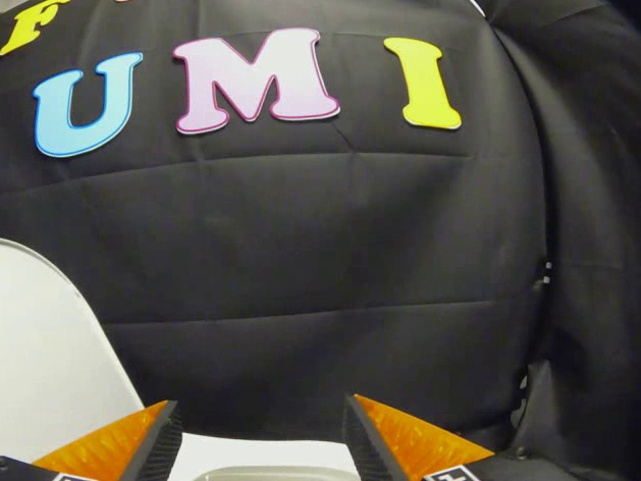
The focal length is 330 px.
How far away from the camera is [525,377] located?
2.706 feet

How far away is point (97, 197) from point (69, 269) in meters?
0.213

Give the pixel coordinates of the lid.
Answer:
[9,356]

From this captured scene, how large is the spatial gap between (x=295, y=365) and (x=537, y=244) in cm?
74.1

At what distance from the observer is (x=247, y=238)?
69.8cm

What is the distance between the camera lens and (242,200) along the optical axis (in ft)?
2.289

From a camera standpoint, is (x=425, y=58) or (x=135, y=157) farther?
(x=425, y=58)

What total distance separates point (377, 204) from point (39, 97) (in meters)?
0.974

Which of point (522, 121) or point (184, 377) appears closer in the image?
point (184, 377)

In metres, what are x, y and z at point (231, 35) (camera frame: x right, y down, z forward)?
(-0.192, -0.615, 0.683)

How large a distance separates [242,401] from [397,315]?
1.432 ft

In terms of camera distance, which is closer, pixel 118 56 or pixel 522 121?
pixel 118 56

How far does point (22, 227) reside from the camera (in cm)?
60.2

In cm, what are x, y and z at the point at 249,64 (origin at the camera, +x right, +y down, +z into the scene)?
(-14.8, -49.1, 68.9)

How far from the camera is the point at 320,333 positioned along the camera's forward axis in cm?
71.7

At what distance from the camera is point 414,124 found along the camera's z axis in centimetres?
74.5

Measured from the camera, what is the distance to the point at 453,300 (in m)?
0.762

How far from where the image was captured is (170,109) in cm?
67.2
